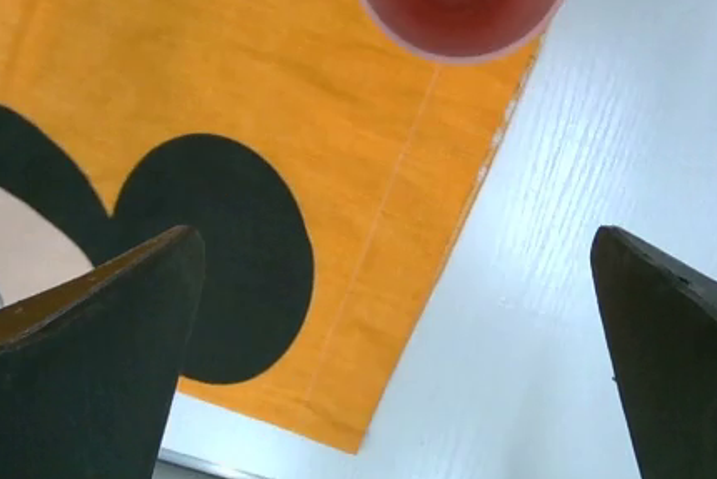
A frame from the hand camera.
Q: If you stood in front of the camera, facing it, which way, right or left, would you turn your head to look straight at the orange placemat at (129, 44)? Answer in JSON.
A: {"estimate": "right"}
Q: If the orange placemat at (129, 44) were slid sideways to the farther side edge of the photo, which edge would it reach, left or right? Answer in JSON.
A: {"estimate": "right"}
